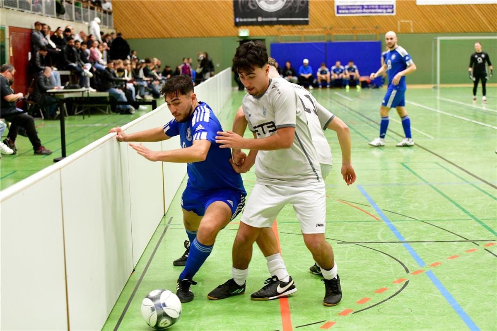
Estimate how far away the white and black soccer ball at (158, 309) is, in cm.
402.0
